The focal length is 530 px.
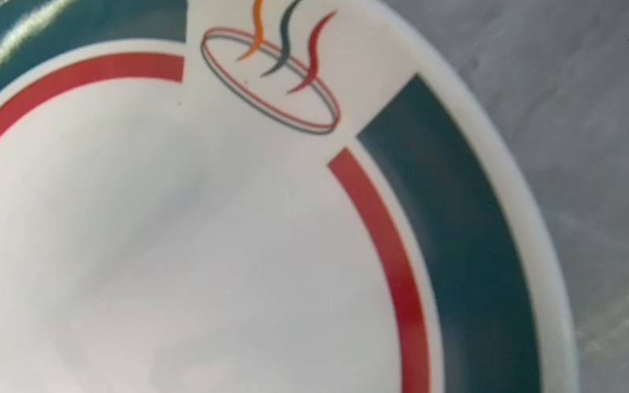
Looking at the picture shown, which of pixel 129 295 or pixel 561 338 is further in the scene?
pixel 129 295

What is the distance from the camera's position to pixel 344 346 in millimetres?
127

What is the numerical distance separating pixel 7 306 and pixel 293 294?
8.6 cm

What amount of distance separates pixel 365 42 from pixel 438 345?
59 millimetres

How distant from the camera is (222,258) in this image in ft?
0.438

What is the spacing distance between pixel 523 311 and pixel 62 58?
11.5 cm

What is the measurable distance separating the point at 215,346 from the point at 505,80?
90 millimetres

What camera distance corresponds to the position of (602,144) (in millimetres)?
135

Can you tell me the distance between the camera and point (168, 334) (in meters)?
0.137

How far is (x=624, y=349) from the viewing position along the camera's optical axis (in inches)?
5.27

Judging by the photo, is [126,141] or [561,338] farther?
[126,141]

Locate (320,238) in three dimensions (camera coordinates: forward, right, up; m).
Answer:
(0.128, 0.000, -0.009)

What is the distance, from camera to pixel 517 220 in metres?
0.108

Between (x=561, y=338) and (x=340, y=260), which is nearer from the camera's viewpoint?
(x=561, y=338)

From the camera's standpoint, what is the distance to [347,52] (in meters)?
0.113

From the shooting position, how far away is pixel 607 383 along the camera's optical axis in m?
0.134

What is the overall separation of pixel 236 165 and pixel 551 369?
0.241ft

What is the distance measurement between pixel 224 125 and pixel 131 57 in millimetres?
28

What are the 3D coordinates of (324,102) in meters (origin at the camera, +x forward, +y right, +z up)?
(0.119, 0.001, 0.018)

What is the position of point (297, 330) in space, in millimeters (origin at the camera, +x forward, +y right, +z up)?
(130, -5, -31)

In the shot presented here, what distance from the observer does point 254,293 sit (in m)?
0.132
